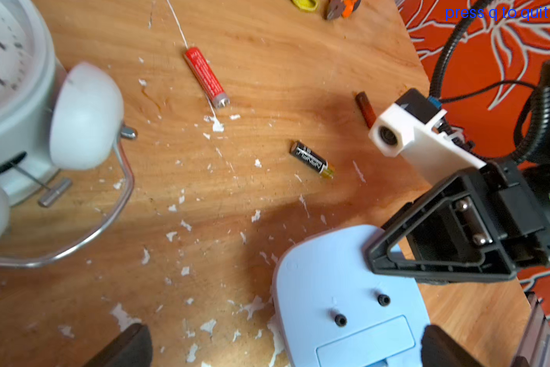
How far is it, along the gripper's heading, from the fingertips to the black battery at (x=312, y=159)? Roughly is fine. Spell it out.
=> seventeen centimetres
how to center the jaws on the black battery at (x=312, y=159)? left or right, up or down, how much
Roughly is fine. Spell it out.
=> two centimetres right; zero centimetres up
